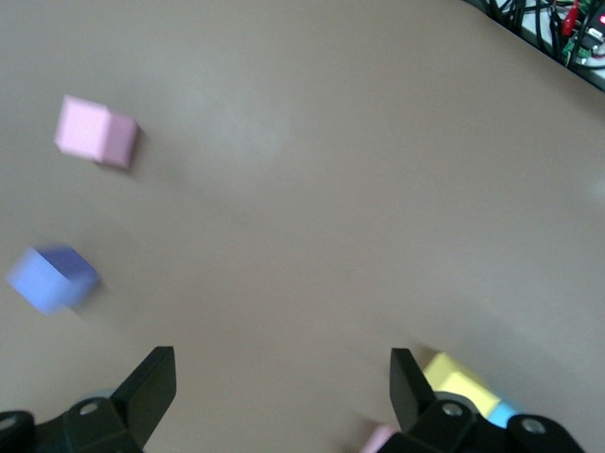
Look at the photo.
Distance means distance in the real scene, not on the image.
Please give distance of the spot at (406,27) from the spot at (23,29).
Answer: The spot at (406,27) and the spot at (23,29) are 54.0 cm apart.
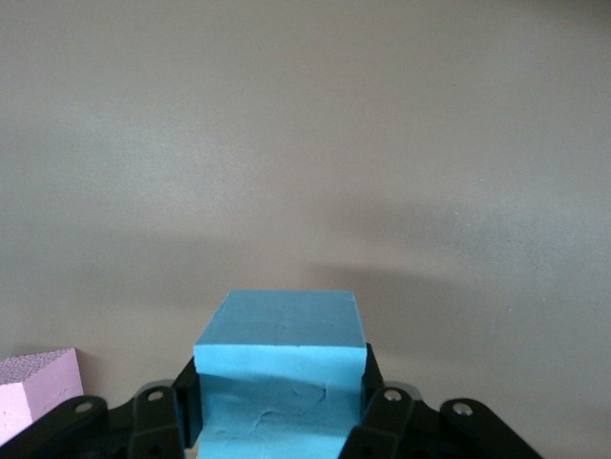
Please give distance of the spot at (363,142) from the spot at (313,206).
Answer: The spot at (363,142) and the spot at (313,206) are 6.6 cm apart.
